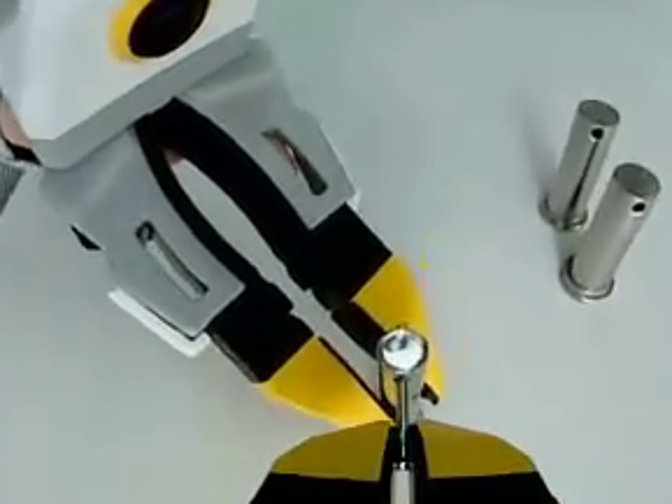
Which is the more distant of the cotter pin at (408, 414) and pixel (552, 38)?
Pixel (552, 38)
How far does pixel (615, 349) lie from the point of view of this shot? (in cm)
~18.2 cm
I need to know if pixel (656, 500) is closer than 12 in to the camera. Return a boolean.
True
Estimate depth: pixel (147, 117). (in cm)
~13.5 cm
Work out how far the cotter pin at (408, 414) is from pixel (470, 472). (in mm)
~36 mm
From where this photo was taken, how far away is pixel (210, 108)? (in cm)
~14.4 cm
